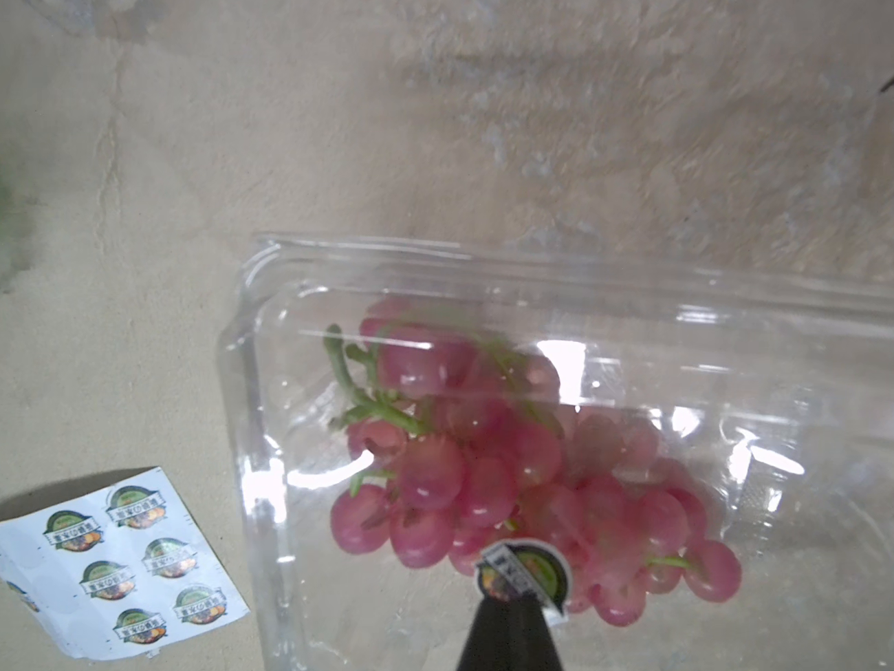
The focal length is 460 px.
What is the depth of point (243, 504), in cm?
19.4
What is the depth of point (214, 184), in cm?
15.1
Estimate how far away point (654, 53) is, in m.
0.128
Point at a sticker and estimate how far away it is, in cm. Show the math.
Pixel: (523, 568)
Endpoints: (480, 553), (570, 593)
Size in the image = √((570 − 480)² + (593 − 553)²) = 98 px
True size ≈ 2.1 cm
Depth = focal length × true size ÷ size in the image = 460 × 2.1 ÷ 98 = 9.9 cm
